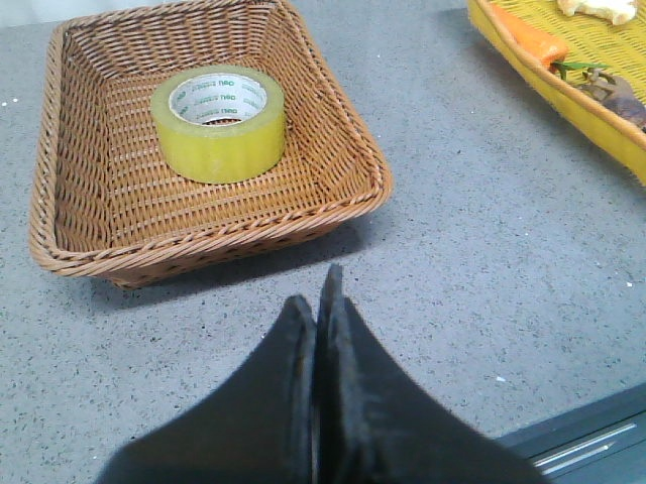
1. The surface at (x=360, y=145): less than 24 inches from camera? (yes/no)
yes
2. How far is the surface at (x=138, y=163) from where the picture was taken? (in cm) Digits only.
44
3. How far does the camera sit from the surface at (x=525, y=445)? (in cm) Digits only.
32
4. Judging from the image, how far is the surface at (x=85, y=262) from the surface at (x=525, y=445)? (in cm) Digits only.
30
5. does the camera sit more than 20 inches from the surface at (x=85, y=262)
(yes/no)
no
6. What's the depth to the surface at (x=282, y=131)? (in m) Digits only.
0.43
